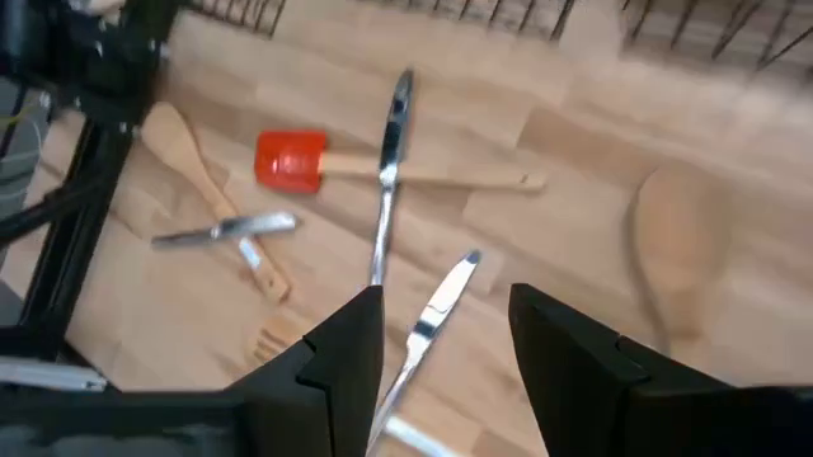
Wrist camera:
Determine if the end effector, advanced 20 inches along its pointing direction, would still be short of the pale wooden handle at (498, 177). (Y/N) N.
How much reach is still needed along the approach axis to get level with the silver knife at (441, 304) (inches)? About 8.6 inches.
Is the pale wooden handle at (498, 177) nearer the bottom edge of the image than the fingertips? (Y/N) N.
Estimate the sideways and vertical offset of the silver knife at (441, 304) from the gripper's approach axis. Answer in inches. Right by 0.5 inches, down by 5.2 inches.
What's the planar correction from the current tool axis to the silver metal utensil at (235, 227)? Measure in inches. Left by 8.1 inches, down by 4.0 inches.
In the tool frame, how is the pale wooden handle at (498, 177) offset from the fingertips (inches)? Right by 2.4 inches, down by 1.0 inches, forward by 9.7 inches.
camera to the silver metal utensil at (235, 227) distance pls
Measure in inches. About 17.6 inches.
